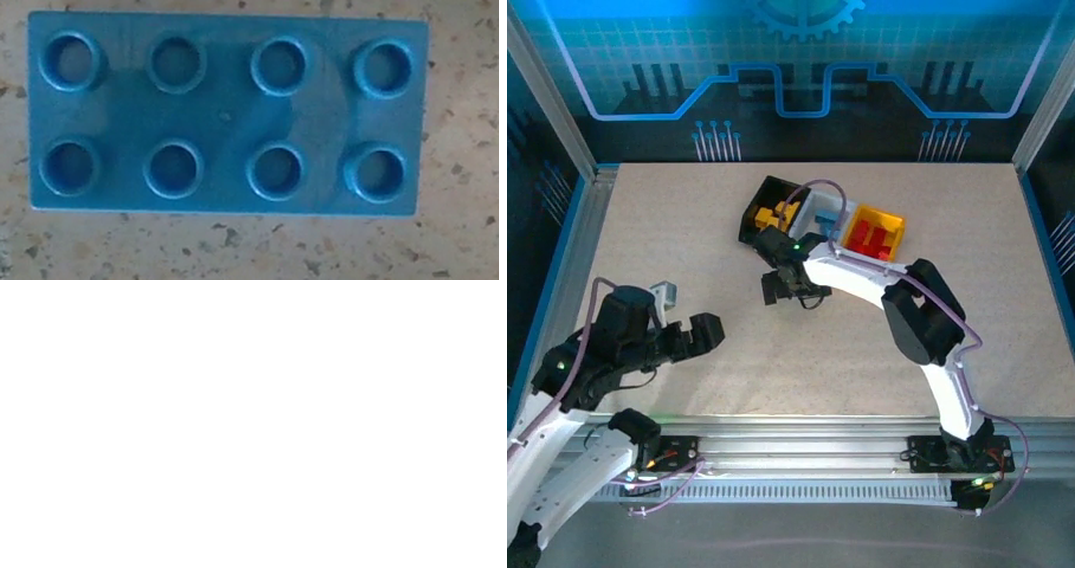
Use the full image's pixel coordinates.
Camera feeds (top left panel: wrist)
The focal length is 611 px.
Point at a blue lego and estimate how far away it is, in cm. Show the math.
Location: (227, 133)
Edge pixels: (28, 110), (421, 118)
Size in pixels = √((421 - 28)² + (118 - 110)²) = 393 px
Real size ≈ 6.2 cm
Distance from the camera = focal length · real size / size in pixels = 611 · 6.2 / 393 = 9.6 cm
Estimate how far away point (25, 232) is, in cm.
11.9
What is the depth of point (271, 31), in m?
0.094
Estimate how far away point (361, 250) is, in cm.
12.0
